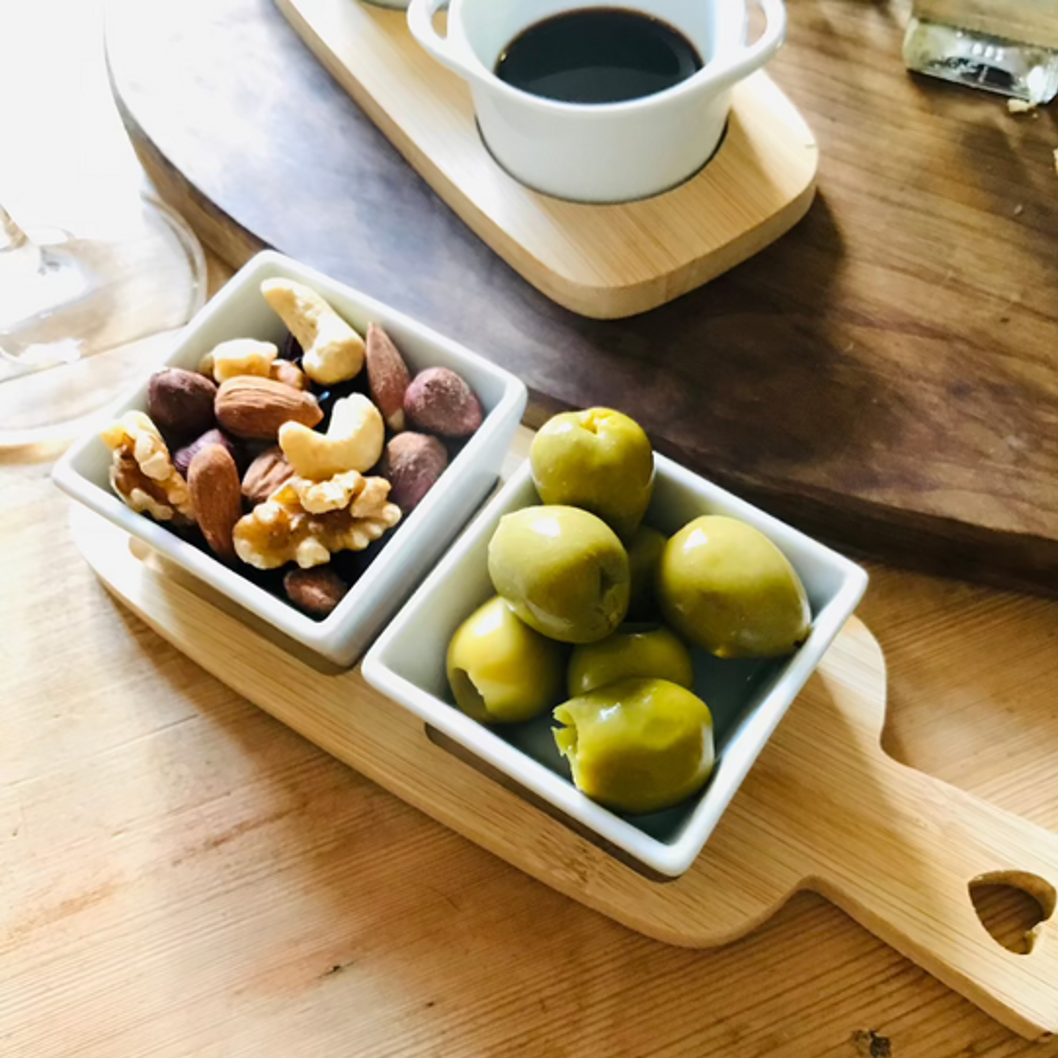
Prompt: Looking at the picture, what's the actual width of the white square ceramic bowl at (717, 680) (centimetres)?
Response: 8.4

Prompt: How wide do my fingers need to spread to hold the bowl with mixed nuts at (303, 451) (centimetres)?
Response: 8.8

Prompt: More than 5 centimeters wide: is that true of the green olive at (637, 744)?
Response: nope

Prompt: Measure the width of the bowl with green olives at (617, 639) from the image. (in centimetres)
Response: 9.5

